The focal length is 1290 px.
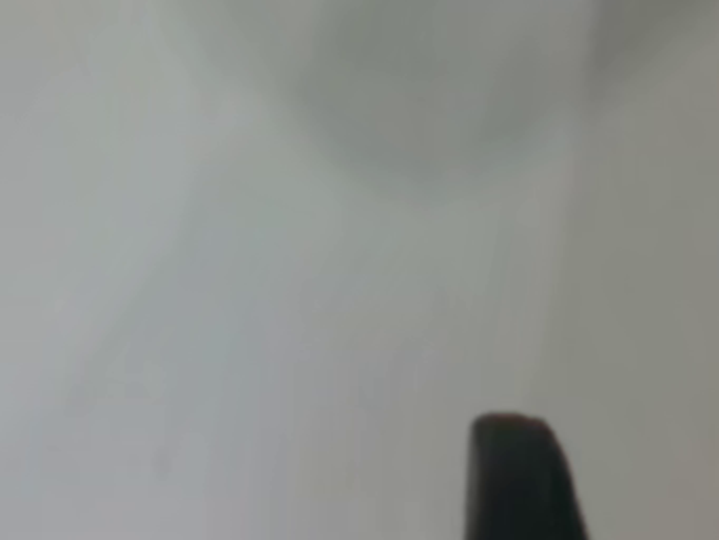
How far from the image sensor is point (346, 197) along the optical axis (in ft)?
0.947

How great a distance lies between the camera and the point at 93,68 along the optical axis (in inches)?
13.22

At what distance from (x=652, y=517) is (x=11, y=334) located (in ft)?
0.613

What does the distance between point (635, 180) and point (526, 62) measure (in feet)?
0.112

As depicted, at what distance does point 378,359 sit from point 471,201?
0.041m

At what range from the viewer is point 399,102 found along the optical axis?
0.281m

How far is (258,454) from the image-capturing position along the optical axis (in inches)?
11.90

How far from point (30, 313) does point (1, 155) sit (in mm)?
46

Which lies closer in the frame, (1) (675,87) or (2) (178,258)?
(1) (675,87)

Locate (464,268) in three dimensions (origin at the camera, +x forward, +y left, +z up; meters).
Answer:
(0.271, -0.022, 0.000)

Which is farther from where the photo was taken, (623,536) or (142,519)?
(142,519)

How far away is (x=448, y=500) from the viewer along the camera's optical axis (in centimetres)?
27.2

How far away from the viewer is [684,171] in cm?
24.3

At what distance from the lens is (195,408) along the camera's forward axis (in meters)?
0.314

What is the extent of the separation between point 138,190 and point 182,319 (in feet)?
0.118

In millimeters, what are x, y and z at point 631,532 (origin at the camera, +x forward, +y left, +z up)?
(249, -51, -50)

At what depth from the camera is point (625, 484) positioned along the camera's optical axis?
0.250m

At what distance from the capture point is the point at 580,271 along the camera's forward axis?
0.839 feet

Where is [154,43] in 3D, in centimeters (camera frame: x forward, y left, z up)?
(32.3, 5.2, 5.7)
